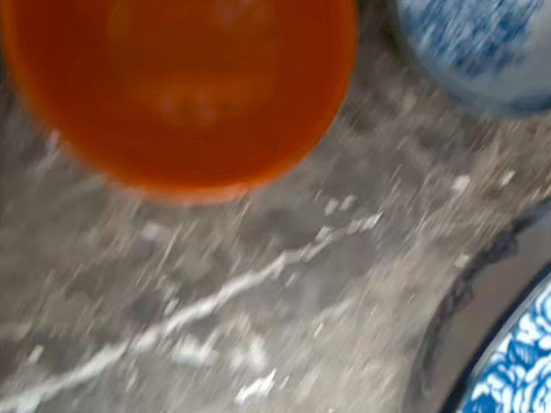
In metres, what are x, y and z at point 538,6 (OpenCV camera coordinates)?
(0.130, -0.094, 0.231)

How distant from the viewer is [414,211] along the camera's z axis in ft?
0.88

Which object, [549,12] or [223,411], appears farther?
[223,411]

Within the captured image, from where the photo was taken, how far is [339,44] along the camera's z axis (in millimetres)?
188

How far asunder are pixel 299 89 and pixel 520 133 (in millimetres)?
142

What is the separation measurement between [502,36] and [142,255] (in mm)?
196

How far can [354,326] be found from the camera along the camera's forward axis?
0.887ft

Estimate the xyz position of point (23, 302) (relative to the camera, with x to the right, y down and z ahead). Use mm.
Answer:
(-99, 36, 254)

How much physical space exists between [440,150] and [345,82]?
0.10 meters

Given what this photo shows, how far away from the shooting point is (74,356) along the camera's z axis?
25.8 centimetres

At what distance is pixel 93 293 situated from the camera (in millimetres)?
256

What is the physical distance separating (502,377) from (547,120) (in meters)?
0.21

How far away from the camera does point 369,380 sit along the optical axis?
274 millimetres

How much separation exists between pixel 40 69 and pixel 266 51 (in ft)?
0.27

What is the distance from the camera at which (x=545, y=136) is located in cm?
27.2

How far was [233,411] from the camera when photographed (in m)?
0.27

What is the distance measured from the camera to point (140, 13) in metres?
0.23

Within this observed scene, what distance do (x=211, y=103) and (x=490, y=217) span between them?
0.518ft

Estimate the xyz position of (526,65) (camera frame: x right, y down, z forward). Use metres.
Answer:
(0.124, -0.066, 0.234)
